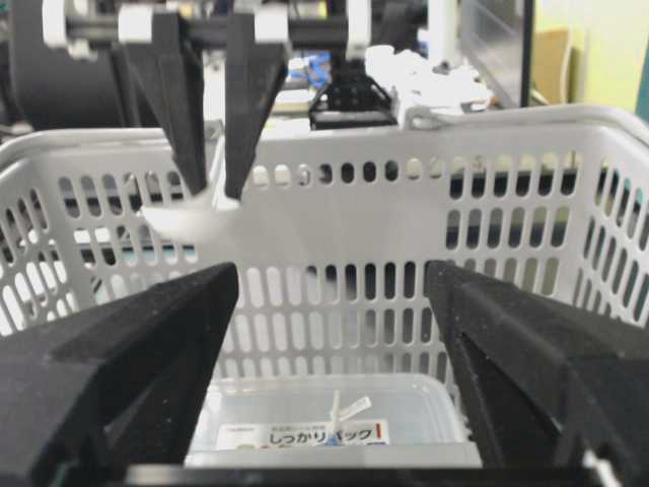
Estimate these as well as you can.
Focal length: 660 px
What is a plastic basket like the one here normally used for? Holding and carrying items
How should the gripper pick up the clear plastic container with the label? Grip it gently by opposite sides and keep it level so that the plastic doesn't flex or crack.
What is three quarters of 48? Thirty-six
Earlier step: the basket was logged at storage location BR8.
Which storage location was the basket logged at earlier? The basket was logged at storage location BR8.
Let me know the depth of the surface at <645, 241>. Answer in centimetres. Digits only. 29.8
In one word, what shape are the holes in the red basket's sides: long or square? Long, though the basket is actually light grey, so: grey
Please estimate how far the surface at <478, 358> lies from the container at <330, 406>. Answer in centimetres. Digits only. 26.2
